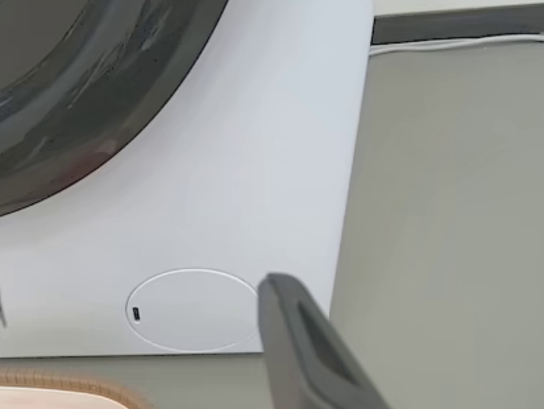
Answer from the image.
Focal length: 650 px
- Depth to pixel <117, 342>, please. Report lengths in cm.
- 57.3 cm
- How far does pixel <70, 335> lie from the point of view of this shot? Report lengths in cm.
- 56.2 cm
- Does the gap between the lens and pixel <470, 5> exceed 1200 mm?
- no
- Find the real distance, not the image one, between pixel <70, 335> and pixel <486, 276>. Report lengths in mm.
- 386 mm
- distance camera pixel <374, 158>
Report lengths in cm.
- 77.5 cm
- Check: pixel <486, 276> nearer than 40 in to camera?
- yes
